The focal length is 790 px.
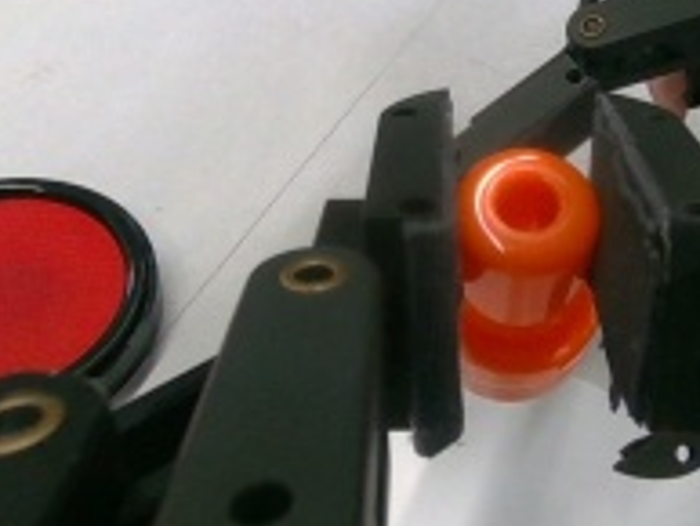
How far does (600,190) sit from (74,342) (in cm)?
13.1

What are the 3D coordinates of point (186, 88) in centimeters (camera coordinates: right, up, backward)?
(-5.0, 5.5, -25.5)

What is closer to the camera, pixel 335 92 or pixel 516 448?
pixel 516 448

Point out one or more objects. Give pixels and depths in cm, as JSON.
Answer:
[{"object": "orange stamp", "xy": [527, 277], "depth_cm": 10.0}]

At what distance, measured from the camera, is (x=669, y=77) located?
16.8 centimetres

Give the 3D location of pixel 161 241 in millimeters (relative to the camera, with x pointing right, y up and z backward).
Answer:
(-49, 6, -221)

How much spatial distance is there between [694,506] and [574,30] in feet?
0.38

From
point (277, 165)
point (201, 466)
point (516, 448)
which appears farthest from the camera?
point (277, 165)

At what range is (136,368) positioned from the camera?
0.20 meters

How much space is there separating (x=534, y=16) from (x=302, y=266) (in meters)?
0.24

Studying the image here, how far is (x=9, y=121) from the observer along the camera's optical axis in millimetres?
242

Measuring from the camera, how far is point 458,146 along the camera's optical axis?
0.485 feet

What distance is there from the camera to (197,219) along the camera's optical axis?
225mm

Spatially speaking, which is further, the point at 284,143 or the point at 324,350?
the point at 284,143

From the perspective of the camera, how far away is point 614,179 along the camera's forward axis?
9.5 cm

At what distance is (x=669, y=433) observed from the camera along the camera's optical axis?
8.8 centimetres

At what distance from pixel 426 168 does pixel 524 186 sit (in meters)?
0.02

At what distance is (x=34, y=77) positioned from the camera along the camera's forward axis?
0.831 feet
